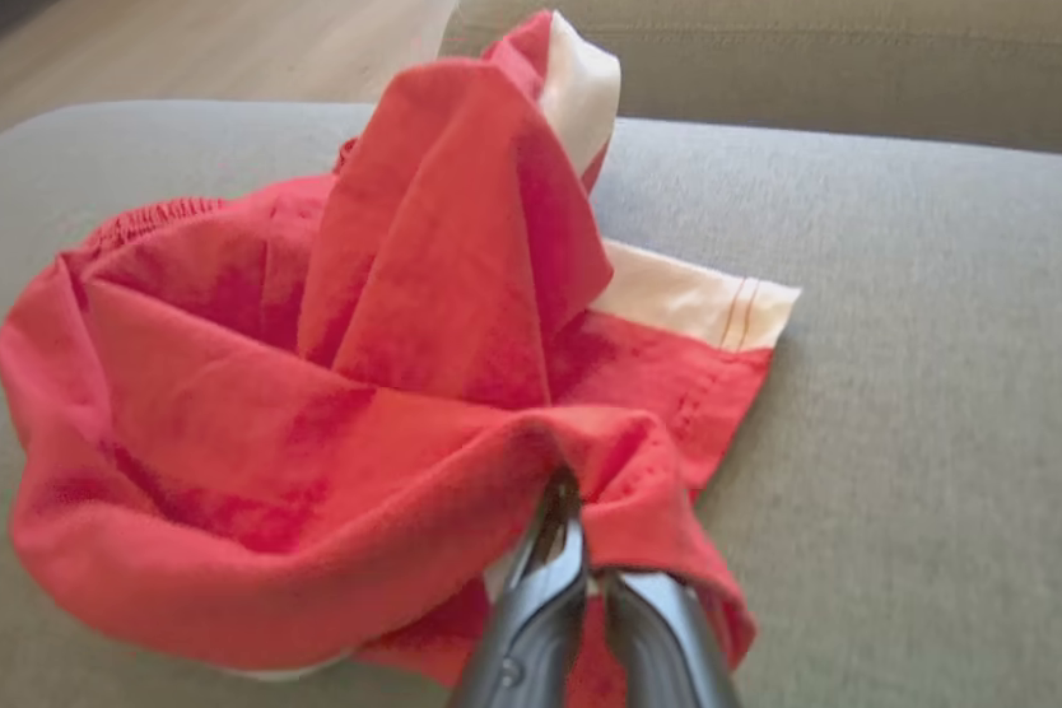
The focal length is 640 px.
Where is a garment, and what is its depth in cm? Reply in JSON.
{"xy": [279, 403], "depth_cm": 16.0}
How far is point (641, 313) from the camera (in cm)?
20.0
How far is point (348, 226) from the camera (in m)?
0.174
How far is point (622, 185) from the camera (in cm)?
25.3
